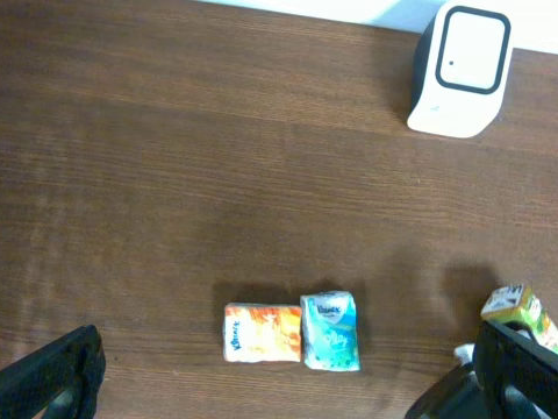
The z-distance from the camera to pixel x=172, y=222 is 41.2 cm.
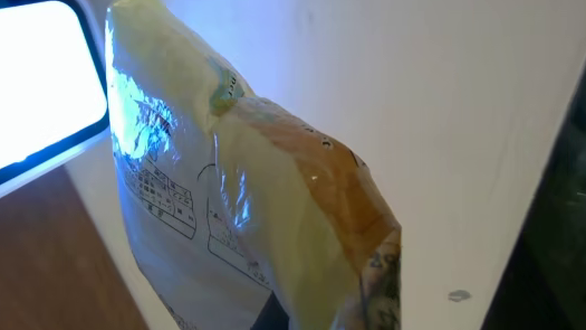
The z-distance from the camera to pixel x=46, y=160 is 18.8 cm.
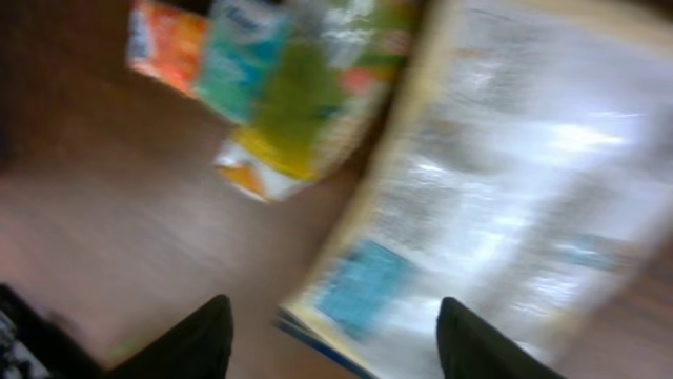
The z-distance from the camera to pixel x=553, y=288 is 15.7 cm.
